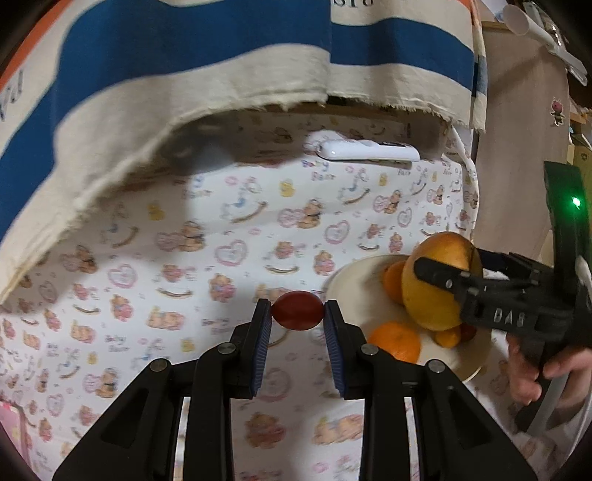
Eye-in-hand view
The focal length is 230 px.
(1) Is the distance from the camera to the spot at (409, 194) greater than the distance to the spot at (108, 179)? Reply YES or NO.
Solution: YES
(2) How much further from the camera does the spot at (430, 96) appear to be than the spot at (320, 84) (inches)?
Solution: 1.4 inches
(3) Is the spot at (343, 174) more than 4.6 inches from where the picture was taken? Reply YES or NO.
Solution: YES
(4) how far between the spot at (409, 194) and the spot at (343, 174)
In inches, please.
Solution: 5.3 inches
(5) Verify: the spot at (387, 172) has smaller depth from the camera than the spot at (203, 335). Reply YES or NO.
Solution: NO
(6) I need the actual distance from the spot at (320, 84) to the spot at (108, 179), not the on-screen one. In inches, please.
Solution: 6.1 inches
